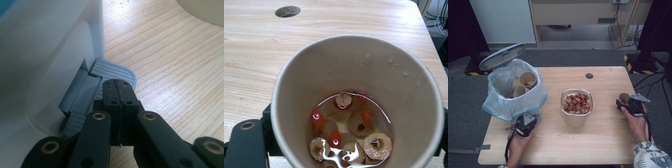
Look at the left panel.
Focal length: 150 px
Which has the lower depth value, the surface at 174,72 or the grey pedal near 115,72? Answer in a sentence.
Between the grey pedal near 115,72 and the surface at 174,72, the nearer to the camera turns out to be the grey pedal near 115,72.
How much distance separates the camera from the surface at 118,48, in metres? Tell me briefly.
The surface at 118,48 is at a depth of 0.16 metres.
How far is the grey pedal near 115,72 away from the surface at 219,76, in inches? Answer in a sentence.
In the real scene, the grey pedal near 115,72 and the surface at 219,76 are separated by 4 inches, point to point.
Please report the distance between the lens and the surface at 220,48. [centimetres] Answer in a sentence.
From the lens, the surface at 220,48 is about 16 centimetres away.
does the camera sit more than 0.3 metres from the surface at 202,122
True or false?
false
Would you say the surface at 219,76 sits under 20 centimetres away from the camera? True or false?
true
